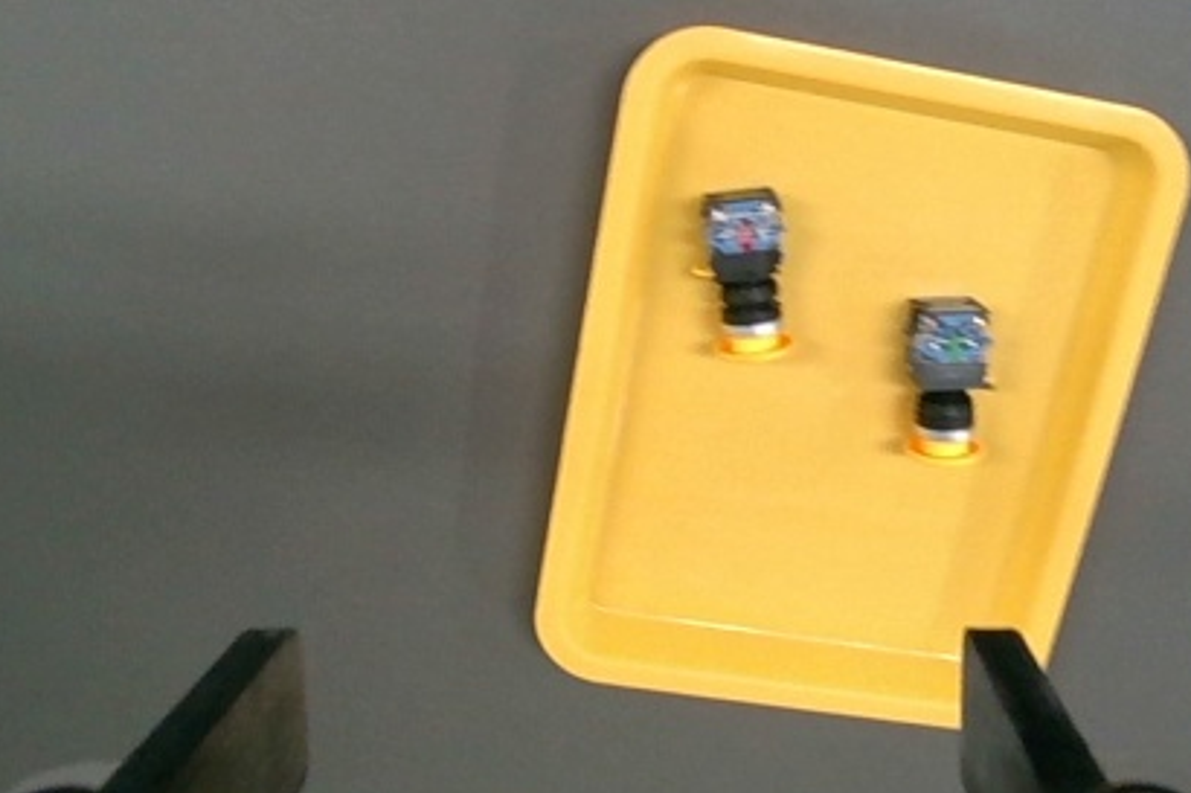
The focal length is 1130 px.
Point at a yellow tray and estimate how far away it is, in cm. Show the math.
Pixel: (750, 538)
Opposite edges: (800, 706), (920, 66)
Apparent size = √((920 - 800)² + (706 - 66)²) = 651 px
Actual size ≈ 33.4 cm
Depth = focal length × actual size / apparent size = 1130 × 33.4 / 651 = 58.0 cm
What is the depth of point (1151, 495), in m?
0.592
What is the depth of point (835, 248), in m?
0.550
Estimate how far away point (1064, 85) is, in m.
0.535
